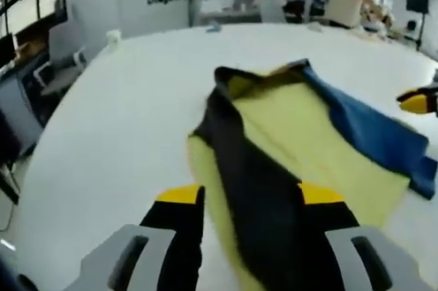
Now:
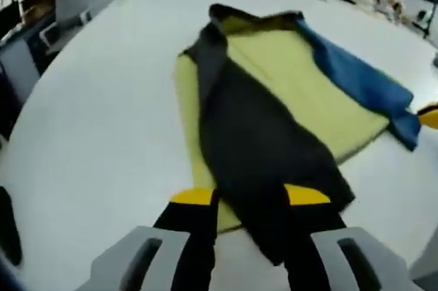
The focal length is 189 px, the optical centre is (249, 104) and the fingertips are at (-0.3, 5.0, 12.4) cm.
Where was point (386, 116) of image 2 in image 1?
[408, 175]
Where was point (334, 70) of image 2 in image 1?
[354, 133]
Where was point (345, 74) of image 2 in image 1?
[365, 134]
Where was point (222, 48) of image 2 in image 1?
[236, 124]
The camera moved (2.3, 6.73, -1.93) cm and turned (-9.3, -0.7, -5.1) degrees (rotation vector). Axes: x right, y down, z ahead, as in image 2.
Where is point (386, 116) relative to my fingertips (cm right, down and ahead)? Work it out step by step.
Match in image 1: (408, 175)
Lens distortion: too large to triangulate
Depth by eye: about 20.4 cm
Right of the camera: about 18.2 cm
Down from the camera: about 1.6 cm
From the fingertips = (right, down, depth) - fingertips = (18.2, 1.6, 20.4) - (-0.3, 5.0, 12.4) = (18.5, -3.4, 8.0) cm
Between the fingers? no
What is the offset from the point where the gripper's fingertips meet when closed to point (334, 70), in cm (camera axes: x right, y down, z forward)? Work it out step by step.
Match in image 1: (354, 133)
Lens distortion: too large to triangulate
Depth by eye: about 27.0 cm
Right of the camera: about 13.1 cm
Down from the camera: about -5.2 cm
From the fingertips = (right, down, depth) - fingertips = (13.1, -5.2, 27.0) - (-0.3, 5.0, 12.4) = (13.4, -10.2, 14.6) cm
Between the fingers? no
